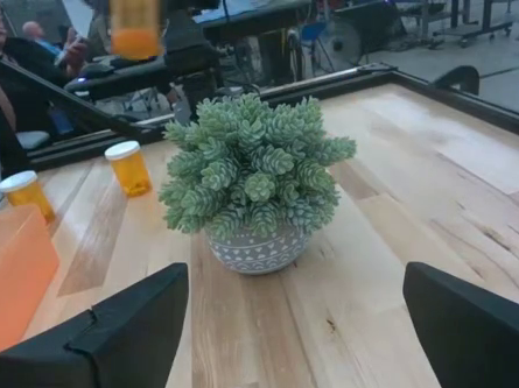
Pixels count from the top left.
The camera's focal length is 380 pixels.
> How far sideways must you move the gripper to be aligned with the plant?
Approximately 1.8 cm to the left.
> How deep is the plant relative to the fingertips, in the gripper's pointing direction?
It's 15.5 cm.
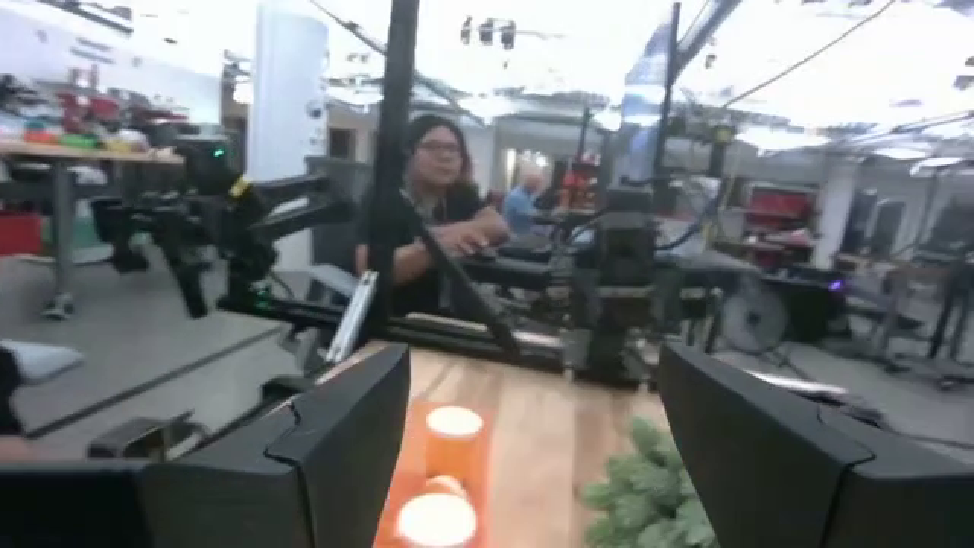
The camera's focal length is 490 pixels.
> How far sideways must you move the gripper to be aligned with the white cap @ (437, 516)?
Approximately 4.1 cm to the left.
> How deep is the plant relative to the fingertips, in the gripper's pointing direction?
It's 11.0 cm.
